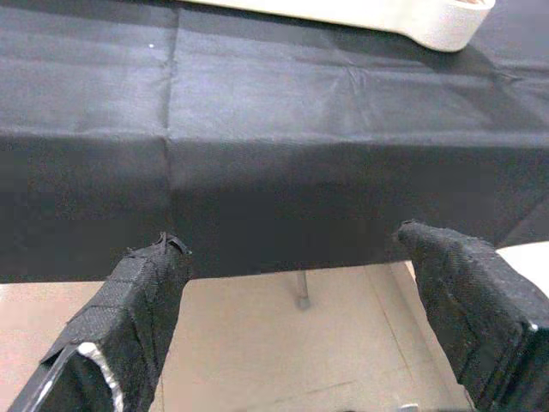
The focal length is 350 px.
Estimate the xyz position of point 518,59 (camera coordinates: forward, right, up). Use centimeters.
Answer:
(33.9, 24.1, 14.2)

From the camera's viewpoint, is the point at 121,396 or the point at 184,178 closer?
the point at 121,396

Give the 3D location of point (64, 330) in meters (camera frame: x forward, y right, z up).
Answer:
(0.062, -0.037, -0.023)

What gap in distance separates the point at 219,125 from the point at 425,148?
5.58 inches

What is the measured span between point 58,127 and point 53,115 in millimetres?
11

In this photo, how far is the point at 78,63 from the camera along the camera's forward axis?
232 mm

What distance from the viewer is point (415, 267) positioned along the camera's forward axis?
0.098m

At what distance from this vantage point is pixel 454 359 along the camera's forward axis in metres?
0.079

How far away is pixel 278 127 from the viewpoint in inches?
8.86

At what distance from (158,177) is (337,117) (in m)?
0.125

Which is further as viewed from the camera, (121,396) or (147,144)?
(147,144)

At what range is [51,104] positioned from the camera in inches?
8.13

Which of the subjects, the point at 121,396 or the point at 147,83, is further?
the point at 147,83

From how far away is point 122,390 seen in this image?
0.067 metres

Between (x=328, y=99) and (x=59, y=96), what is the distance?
6.85 inches

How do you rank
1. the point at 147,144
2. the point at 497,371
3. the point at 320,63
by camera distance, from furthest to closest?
the point at 320,63
the point at 147,144
the point at 497,371

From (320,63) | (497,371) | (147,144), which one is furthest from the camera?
(320,63)

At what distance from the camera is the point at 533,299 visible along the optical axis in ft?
0.207

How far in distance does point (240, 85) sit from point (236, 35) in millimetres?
66

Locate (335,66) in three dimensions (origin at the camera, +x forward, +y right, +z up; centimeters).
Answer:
(27.9, 5.0, 11.0)

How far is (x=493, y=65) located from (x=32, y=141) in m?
0.376

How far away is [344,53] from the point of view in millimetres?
294

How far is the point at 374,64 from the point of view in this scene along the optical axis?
0.951 feet
